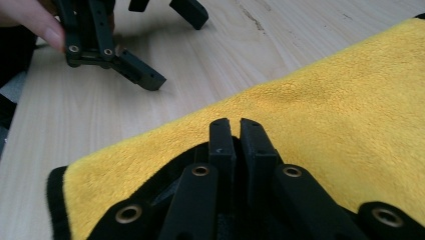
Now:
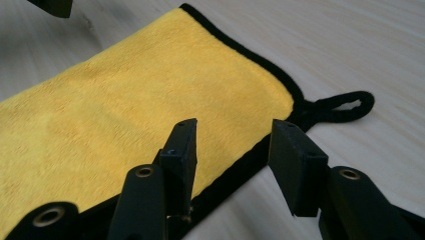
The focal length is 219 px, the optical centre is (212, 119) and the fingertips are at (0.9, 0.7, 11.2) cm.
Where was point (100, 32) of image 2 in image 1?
[274, 37]
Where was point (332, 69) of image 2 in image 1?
out of view
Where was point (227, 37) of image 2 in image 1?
out of view
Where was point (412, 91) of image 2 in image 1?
out of view
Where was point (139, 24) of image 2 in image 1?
[326, 32]
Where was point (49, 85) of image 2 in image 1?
[238, 101]
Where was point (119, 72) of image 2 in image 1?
[329, 101]
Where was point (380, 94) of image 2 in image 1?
out of view
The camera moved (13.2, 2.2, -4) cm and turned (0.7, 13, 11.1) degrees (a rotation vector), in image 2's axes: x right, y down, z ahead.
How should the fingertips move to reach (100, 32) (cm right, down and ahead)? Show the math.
Match in image 1: (274, 37)
Lens distortion: small
Without the rotation = (274, 37) rotated by (-0.7, -13, -11.1) degrees = (207, 37)
Disparity in x = 207 - 100 = 107 px
Pixels from centre = 207 - 212 = -5 px
Depth = (focal length * move right - pixels from centre * move ahead) / disparity = (219 * 13.2 - (-5) * (-4)) / 107 = (2890.8 - 20) / 107 = 2870.8 / 107 = 26.8 cm
Right of the camera ~ -13.8 cm
Down from the camera ~ -10.8 cm
Offset = (right, down, depth) - fingertips = (-13.8, -10.8, 26.8) - (0.9, 0.7, 11.2) = (-14.7, -11.5, 15.6) cm
Between the fingers? no
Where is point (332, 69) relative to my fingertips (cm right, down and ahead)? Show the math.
Match in image 1: out of view, so can't triangulate
Depth by eye ~ 20.0 cm
Right of the camera ~ 11.1 cm
Down from the camera ~ -4.7 cm
Offset = (right, down, depth) - fingertips = (11.1, -4.7, 20.0) - (0.9, 0.7, 11.2) = (10.2, -5.4, 8.8) cm
Between the fingers? no
